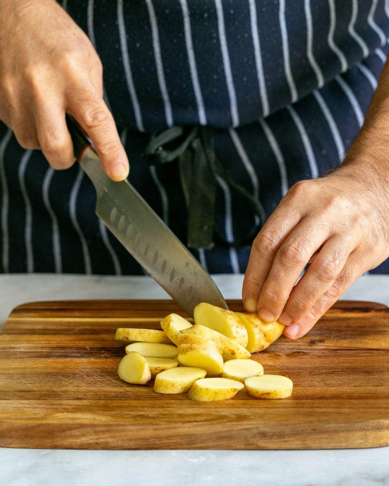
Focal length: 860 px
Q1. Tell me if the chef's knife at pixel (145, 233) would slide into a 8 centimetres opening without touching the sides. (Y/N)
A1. Y

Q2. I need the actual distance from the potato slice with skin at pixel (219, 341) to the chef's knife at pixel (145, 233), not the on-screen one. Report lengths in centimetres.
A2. roughly 13.8 centimetres

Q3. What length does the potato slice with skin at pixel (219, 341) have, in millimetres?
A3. 59 millimetres.

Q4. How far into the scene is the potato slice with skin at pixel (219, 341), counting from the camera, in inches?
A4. Roughly 27.6 inches from the viewpoint.

